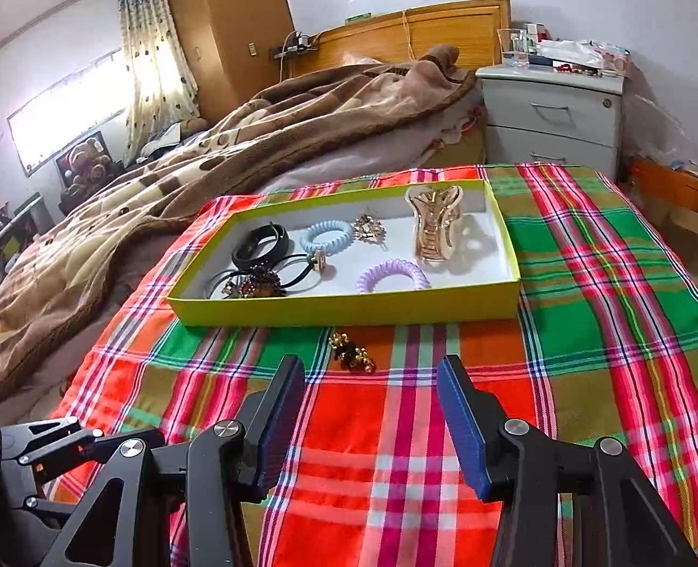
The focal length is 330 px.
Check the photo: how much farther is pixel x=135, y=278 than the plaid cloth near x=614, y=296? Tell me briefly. 32.2 cm, approximately.
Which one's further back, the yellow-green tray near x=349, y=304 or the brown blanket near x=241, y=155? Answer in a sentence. The brown blanket is further away.
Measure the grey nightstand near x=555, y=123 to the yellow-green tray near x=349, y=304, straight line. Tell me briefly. 79.7 cm or so.
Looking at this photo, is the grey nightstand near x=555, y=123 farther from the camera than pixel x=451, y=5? no
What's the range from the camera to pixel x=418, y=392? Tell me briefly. Estimated at 18.1 cm.
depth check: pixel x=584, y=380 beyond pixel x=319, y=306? no
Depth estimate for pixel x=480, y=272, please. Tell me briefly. Looks like 23.9 cm.
